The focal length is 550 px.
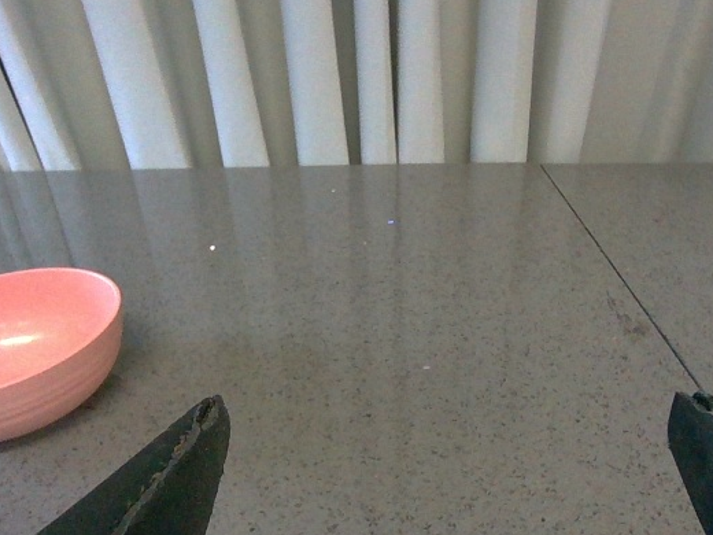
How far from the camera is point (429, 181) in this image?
2.307 feet

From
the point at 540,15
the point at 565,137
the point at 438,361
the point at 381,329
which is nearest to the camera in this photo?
the point at 438,361

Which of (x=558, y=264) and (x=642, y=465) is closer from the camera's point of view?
(x=642, y=465)

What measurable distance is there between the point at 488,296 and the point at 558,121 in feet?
1.303

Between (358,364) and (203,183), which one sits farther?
(203,183)

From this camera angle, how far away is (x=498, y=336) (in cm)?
39.6

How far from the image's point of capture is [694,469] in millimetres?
87

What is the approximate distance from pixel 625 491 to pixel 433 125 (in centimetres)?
56.4

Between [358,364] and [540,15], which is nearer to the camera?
[358,364]

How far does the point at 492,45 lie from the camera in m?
0.688

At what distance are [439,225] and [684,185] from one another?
0.337 metres

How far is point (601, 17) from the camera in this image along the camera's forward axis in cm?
65.6

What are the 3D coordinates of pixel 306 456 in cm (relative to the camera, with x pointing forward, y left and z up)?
(30.4, 2.8, -10.6)

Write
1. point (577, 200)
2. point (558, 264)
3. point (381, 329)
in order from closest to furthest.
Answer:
1. point (381, 329)
2. point (558, 264)
3. point (577, 200)

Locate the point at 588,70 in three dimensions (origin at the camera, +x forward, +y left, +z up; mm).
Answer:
(691, -299, 254)

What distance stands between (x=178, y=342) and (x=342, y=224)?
240 millimetres

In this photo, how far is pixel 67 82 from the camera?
0.744 meters

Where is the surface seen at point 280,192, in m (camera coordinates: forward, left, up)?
(0.688, 0.093, 0.092)

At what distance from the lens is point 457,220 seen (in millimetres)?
589

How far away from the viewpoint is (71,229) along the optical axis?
0.615 m

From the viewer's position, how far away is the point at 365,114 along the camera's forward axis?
2.426ft

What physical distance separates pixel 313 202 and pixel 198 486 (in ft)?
1.905

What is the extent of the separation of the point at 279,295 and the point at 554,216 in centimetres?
31.9
